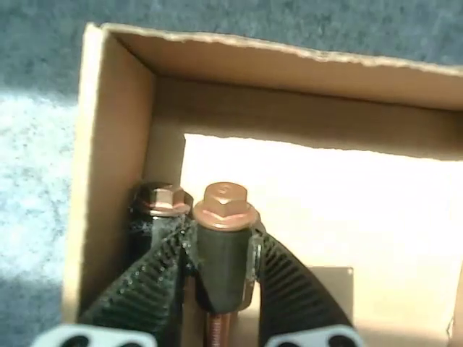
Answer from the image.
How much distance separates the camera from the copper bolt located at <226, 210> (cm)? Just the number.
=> 10.6
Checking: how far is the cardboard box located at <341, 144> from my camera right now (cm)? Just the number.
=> 13.4
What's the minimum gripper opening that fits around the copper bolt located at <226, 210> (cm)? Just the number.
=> 2.0
